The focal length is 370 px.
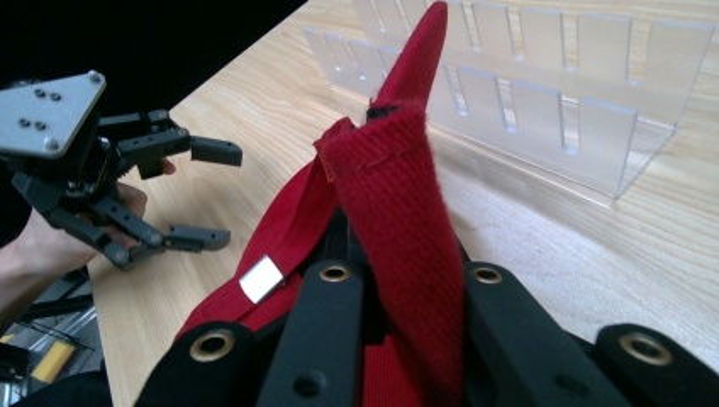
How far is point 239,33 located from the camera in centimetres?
85.0

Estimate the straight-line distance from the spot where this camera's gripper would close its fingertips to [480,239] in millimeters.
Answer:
137

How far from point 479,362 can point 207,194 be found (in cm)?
35.0

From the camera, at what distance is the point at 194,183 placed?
1.280 feet

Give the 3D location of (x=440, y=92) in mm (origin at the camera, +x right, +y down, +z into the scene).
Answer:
(58, -79, 263)

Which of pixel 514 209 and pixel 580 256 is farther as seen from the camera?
pixel 514 209

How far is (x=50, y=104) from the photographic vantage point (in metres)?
0.212

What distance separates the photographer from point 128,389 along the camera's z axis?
0.269 m

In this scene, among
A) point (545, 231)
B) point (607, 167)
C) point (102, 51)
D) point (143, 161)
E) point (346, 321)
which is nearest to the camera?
point (346, 321)

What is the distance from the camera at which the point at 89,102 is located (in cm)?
22.8

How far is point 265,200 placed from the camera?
0.332m

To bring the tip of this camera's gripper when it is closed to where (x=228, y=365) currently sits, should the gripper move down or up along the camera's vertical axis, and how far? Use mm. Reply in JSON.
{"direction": "down", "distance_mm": 18}

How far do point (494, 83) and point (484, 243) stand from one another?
0.095 meters

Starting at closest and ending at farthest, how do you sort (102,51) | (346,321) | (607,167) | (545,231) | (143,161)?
(346,321) → (607,167) → (545,231) → (143,161) → (102,51)

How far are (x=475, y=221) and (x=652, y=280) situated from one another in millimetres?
95

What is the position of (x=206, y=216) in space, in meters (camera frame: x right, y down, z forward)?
(-0.146, 0.013, 0.351)

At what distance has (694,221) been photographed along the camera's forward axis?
19.2 centimetres

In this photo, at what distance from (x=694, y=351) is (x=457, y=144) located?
0.589 ft

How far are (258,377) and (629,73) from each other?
265 mm

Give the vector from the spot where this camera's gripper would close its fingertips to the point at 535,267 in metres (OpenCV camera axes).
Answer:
(0.091, 0.030, 0.097)

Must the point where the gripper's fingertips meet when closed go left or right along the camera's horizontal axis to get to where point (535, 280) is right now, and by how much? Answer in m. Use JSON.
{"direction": "right", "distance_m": 0.089}

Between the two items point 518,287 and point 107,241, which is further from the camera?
point 107,241

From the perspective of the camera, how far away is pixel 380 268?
0.070 m

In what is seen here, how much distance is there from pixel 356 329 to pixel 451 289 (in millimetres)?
21

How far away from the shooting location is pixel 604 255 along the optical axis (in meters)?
0.199

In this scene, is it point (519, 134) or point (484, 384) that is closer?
point (484, 384)

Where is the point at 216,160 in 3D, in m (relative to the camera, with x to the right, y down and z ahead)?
(-0.110, -0.033, 0.283)
